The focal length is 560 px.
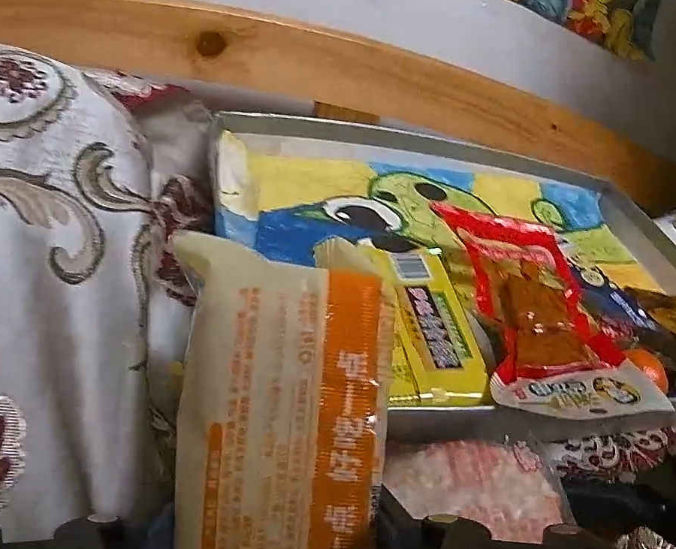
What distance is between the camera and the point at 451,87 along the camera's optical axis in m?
0.413

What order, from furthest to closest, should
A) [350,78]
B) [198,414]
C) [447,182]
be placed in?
[447,182], [350,78], [198,414]

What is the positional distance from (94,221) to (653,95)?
23.67 inches

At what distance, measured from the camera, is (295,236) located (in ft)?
1.061

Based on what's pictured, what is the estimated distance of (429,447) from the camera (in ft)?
0.632

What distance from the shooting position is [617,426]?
0.825 ft

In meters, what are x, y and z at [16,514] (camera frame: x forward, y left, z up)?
(0.120, 0.084, -0.061)

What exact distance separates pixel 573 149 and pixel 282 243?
301mm

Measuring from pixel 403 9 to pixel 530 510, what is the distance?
0.412 metres

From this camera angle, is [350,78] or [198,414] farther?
[350,78]

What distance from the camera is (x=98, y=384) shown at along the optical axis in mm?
169

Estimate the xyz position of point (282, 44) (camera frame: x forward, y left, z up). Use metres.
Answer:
(0.366, 0.035, 0.160)

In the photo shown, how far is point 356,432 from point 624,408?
0.140 m

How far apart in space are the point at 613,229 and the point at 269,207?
12.19 inches

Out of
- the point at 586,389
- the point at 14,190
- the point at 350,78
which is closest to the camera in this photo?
the point at 14,190

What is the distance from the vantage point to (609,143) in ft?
1.556

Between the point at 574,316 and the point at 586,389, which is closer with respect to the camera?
the point at 586,389

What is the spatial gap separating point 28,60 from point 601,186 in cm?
46.0

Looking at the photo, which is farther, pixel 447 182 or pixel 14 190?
pixel 447 182

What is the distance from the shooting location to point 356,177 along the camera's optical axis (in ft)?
1.305

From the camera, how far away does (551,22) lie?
485 millimetres

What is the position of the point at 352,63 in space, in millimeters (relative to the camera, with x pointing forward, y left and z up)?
(386, -13, 152)

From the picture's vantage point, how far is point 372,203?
379 millimetres
